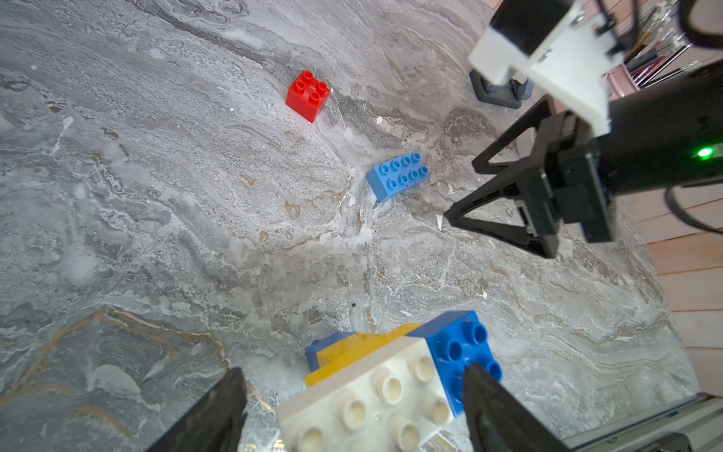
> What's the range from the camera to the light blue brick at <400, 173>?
26.2 centimeters
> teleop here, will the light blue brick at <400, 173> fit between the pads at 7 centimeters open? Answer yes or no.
Yes
